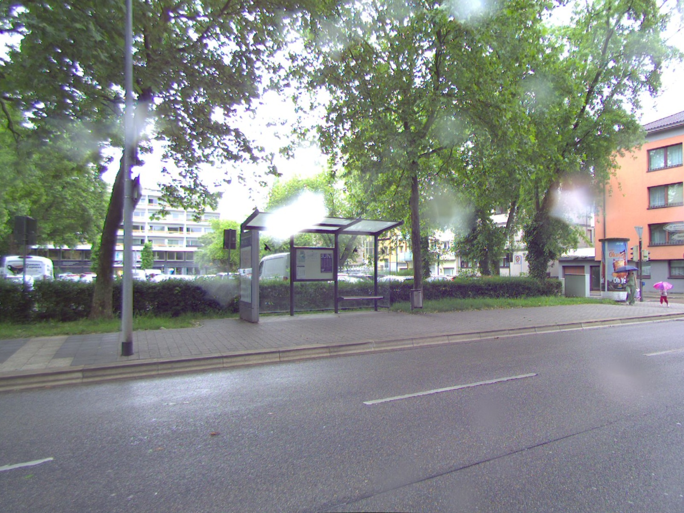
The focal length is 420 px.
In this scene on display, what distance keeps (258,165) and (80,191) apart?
43865mm

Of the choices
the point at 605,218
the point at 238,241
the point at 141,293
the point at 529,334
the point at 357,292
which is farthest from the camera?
the point at 605,218

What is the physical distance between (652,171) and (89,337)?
3690cm

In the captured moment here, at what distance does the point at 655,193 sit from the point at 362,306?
29198 millimetres

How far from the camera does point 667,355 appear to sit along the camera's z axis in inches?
275

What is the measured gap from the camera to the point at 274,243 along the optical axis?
220 feet

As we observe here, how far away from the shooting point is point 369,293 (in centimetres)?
1371

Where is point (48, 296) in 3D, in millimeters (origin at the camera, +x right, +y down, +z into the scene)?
(-7722, 1027, 11718)

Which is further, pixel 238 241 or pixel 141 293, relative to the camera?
pixel 141 293

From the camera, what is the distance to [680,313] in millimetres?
14418

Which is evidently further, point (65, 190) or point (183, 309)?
point (65, 190)

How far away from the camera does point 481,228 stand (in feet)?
84.4

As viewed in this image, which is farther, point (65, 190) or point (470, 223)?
point (65, 190)

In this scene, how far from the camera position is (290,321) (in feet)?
35.4

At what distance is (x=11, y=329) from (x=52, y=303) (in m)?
2.65

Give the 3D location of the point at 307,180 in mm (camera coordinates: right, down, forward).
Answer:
(-3407, -7334, 42764)

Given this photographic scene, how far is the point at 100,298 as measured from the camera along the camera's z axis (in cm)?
1125

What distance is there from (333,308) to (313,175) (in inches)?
1102

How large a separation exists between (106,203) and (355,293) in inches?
336

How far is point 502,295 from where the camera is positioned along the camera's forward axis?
1670 centimetres

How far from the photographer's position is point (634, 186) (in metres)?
31.7

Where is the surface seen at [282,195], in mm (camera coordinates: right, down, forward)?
(-5783, -5819, 42321)

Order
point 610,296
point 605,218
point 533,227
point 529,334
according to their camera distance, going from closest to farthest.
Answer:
1. point 529,334
2. point 610,296
3. point 533,227
4. point 605,218
